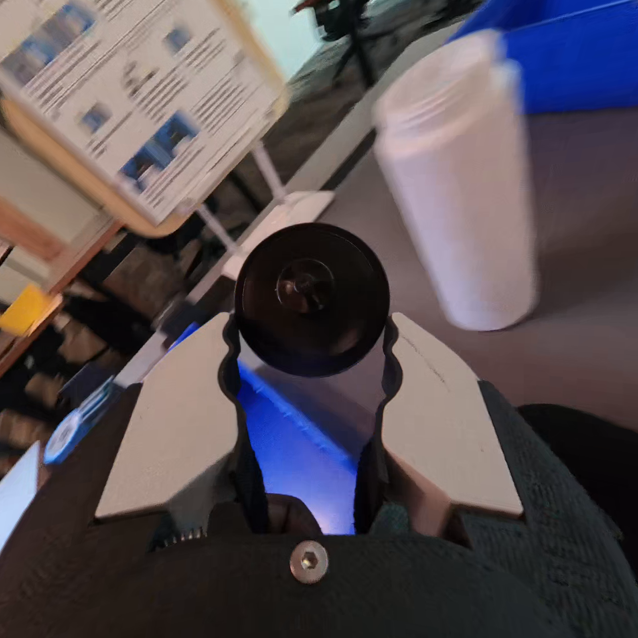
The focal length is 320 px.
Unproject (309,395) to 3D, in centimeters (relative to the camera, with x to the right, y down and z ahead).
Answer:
(-1.0, 8.9, 36.0)

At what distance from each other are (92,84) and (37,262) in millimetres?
2869

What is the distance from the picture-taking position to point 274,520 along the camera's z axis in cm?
14.8

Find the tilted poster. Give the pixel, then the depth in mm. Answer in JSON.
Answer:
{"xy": [102, 67], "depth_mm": 431}

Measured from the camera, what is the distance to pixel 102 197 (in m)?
0.448

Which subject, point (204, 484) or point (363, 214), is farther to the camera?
point (363, 214)

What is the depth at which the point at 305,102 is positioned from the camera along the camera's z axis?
373.4cm

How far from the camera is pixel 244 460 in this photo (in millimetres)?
69

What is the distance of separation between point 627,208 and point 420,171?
23.7 centimetres

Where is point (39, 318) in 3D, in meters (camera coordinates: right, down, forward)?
(-1.250, 0.004, 1.425)

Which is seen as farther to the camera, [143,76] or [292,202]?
[292,202]

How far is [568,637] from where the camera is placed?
40 mm

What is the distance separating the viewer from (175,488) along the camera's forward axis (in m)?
0.061

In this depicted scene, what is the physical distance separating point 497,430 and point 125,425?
0.088m

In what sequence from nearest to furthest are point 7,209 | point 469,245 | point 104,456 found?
point 104,456
point 469,245
point 7,209

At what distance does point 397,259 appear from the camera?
1.365 feet

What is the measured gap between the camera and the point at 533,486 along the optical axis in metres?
0.062

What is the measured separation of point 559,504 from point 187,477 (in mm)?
72
